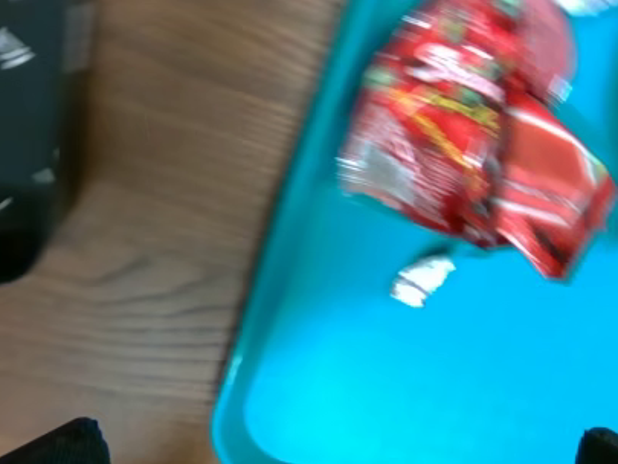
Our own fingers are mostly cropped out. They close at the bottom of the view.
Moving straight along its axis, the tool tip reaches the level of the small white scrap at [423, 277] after 14.2cm.
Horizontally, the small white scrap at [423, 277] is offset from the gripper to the right.
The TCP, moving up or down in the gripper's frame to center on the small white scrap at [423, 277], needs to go 3.6cm down.
